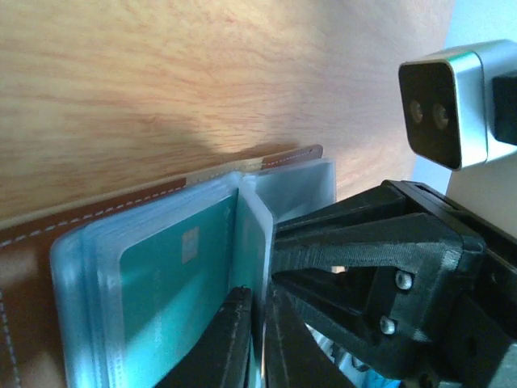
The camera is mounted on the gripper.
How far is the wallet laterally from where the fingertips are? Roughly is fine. left by 0.04 m
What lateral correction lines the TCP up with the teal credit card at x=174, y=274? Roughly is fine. left by 0.03 m
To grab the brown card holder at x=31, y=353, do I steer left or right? left
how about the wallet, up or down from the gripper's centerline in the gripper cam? up
